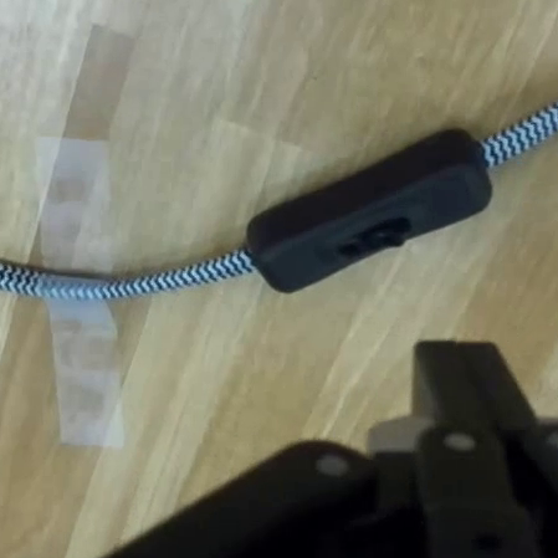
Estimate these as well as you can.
[request] Looking at the picture, what's the actual width of the black inline switch at pixel <423, 189>? Use inches.
[reply] 0.8 inches
[request] How much length does the black inline switch at pixel <423, 189> have? Use inches.
[reply] 2.2 inches
[request] Looking at this photo, what's the depth of the black inline switch at pixel <423, 189>? Use inches.
[reply] 7.9 inches
